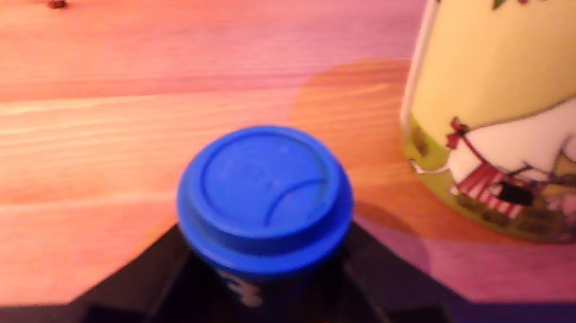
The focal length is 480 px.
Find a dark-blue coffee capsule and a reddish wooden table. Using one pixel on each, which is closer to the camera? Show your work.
Dark-blue coffee capsule: at (263, 192), depth ≈ 8.7 cm
Reddish wooden table: at (59, 112), depth ≈ 17.1 cm
Compare the depths: 8.7 < 17.1
Answer: dark-blue coffee capsule
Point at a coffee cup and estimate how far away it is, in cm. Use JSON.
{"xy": [506, 90], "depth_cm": 11.2}
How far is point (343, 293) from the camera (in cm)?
9.7
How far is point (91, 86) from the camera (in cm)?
18.2
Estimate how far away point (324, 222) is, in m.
0.084
